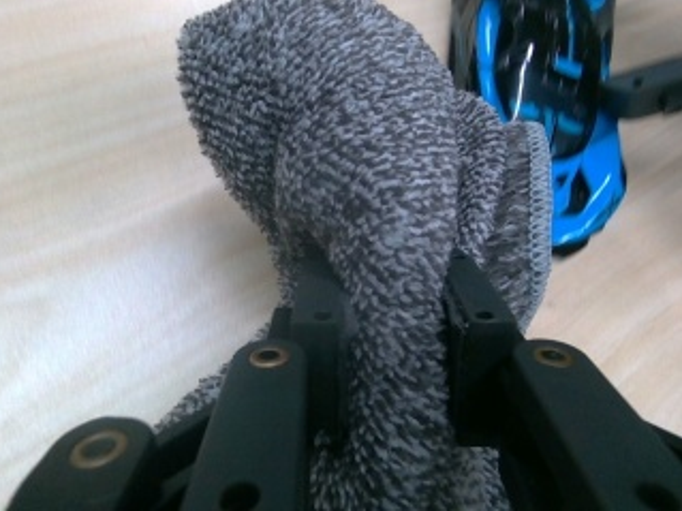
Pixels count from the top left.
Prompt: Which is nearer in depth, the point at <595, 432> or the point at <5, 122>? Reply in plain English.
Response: Measured from the camera, the closer of the point at <595, 432> and the point at <5, 122> is the point at <595, 432>.

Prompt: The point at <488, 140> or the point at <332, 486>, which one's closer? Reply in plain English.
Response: Between the point at <488, 140> and the point at <332, 486>, the nearer to the camera turns out to be the point at <332, 486>.

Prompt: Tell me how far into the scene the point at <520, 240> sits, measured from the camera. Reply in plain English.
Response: Measured from the camera, the point at <520, 240> is 9.5 centimeters away.

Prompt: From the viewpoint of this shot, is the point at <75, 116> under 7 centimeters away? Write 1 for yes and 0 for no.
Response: 0

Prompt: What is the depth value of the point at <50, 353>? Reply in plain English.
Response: Relative to the camera, the point at <50, 353> sits at a depth of 13.2 centimeters.

